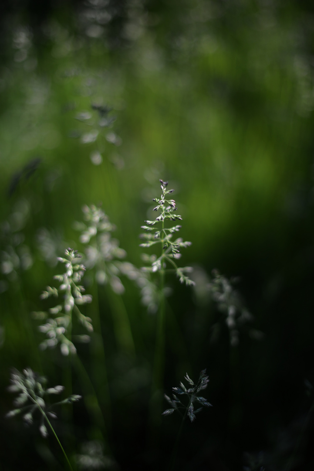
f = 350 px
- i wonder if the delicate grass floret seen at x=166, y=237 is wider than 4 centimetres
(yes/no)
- No.
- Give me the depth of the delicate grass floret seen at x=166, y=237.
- 19.4 centimetres.
